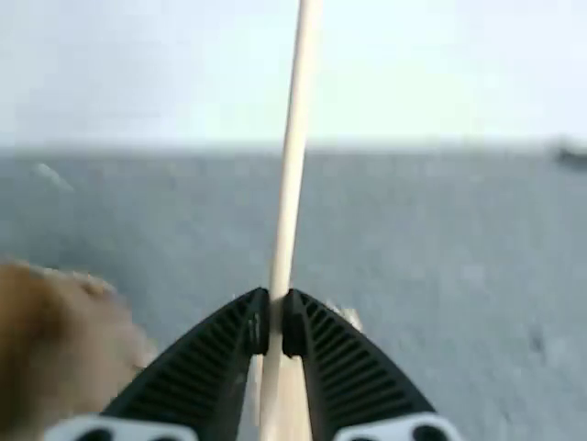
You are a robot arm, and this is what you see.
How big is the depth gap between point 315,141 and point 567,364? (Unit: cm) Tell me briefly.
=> About 9.3 cm.
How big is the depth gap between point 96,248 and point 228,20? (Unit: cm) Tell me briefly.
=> About 5.3 cm.
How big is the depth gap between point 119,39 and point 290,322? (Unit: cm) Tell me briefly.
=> About 20.8 cm.
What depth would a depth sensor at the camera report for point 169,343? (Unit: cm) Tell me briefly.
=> 33.2 cm from the camera.
